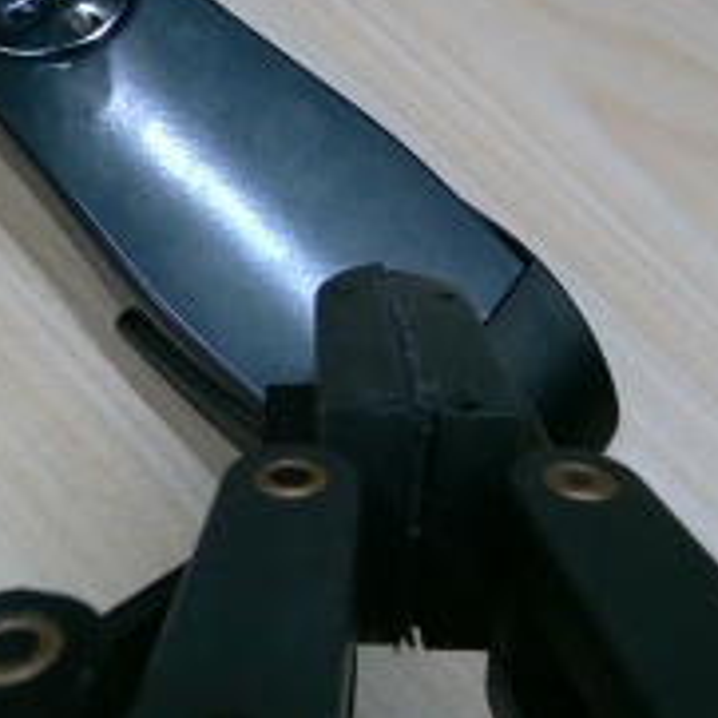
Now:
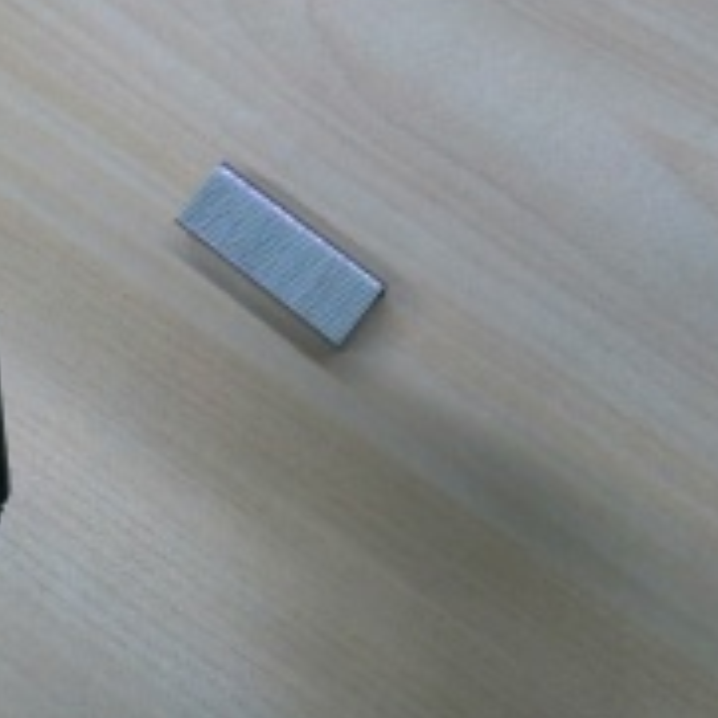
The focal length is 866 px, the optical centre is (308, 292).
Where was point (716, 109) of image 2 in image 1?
out of view
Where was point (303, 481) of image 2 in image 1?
out of view
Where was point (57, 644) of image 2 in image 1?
out of view
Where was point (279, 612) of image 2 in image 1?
out of view
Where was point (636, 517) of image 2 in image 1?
out of view
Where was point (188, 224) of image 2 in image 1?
out of view
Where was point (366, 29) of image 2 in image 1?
out of view
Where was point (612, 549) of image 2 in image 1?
out of view
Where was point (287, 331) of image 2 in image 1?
out of view
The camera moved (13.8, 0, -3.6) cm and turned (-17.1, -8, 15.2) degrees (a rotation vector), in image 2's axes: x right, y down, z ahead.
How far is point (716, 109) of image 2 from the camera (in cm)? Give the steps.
Same point in image 1: out of view, so can't triangulate
Depth ≈ 14.6 cm
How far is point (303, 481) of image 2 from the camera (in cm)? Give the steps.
Same point in image 1: out of view, so can't triangulate
Depth ≈ 14.2 cm
